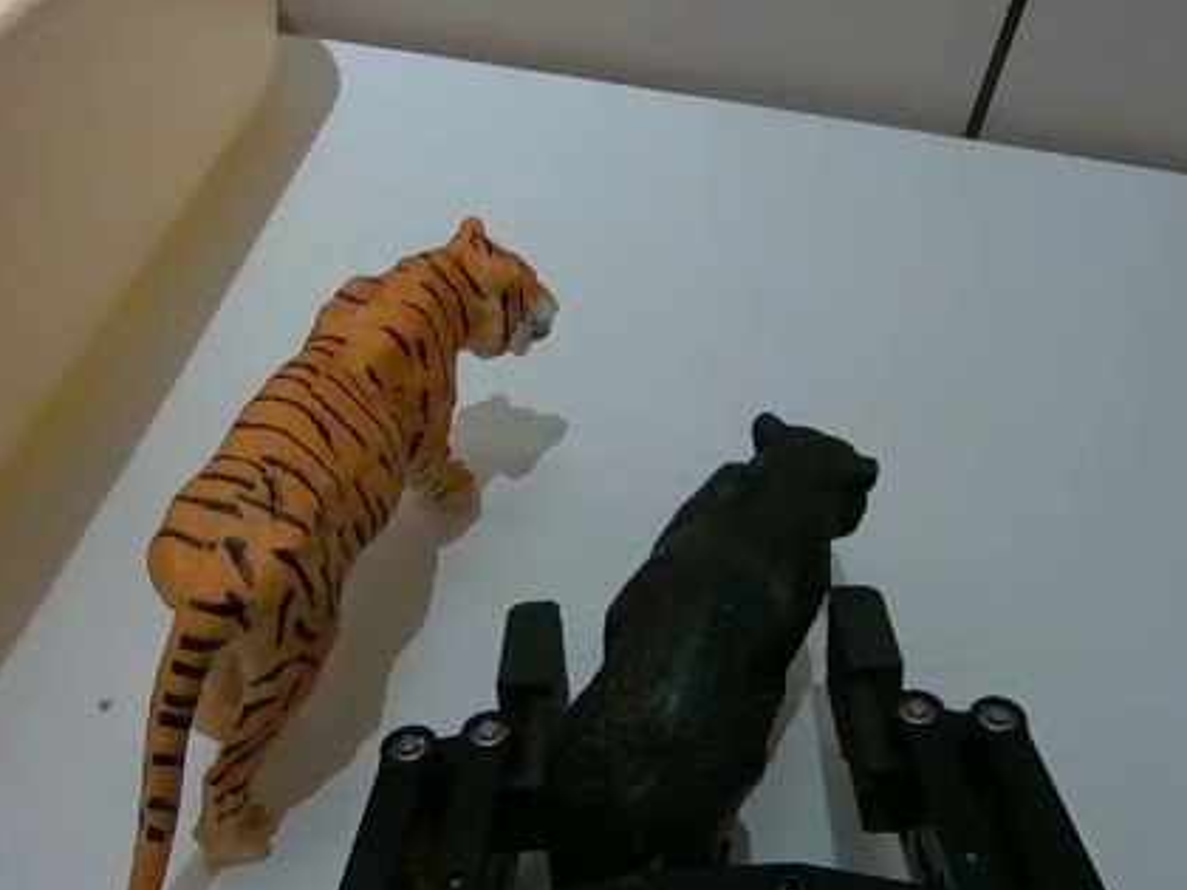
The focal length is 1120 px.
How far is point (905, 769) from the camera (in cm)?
14.6
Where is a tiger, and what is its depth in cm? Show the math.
Position in the image: (261, 535)
Edges: (149, 549), (327, 653)
Span in the image = sqrt((327 - 149)^2 + (653 - 549)^2) = 206 px
True span: about 2.8 cm
Distance from the camera = focal length * true span / span in the image = 1120 * 2.8 / 206 = 15.2 cm
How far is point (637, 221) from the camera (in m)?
0.29
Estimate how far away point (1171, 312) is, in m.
0.31
